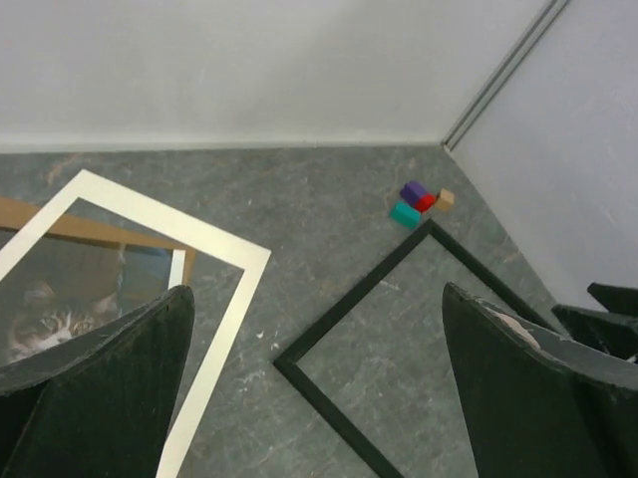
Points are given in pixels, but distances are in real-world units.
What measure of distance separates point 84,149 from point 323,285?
0.417m

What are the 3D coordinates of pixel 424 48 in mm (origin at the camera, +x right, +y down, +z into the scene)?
(194, -352, 791)

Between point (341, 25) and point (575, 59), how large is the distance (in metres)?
0.455

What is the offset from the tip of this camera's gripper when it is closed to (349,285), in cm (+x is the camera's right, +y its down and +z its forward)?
(4.9, 5.4, 53.1)

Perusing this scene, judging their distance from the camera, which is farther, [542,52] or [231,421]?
[542,52]

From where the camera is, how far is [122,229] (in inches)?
23.49

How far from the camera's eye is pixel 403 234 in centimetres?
79.5

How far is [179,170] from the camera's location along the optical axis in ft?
2.280

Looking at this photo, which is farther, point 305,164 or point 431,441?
point 305,164

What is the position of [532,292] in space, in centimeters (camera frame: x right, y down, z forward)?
(41.7, 10.4, 83.4)

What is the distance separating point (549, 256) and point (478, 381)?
87.7cm

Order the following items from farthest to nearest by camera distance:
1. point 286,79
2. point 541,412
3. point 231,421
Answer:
point 286,79, point 231,421, point 541,412

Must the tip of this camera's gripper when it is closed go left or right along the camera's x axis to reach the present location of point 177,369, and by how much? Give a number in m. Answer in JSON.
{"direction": "left", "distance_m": 0.042}

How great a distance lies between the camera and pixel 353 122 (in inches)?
34.72

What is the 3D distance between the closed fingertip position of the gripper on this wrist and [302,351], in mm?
453

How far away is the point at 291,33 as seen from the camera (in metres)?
0.663

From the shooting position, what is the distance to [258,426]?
50.8cm

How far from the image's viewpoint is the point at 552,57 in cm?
82.9

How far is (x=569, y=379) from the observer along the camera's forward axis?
7.2cm

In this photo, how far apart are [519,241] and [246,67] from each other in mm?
652

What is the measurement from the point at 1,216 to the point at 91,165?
14.0 centimetres

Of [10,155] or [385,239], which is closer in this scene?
[10,155]

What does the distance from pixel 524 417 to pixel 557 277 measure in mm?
892

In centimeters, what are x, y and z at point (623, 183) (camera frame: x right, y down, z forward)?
(53.5, -9.7, 74.6)

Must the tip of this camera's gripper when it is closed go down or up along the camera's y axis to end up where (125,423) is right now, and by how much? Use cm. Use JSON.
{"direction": "down", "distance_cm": 2.2}

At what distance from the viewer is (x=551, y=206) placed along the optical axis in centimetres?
86.4

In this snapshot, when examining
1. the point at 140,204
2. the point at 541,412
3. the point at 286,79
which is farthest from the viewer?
the point at 286,79
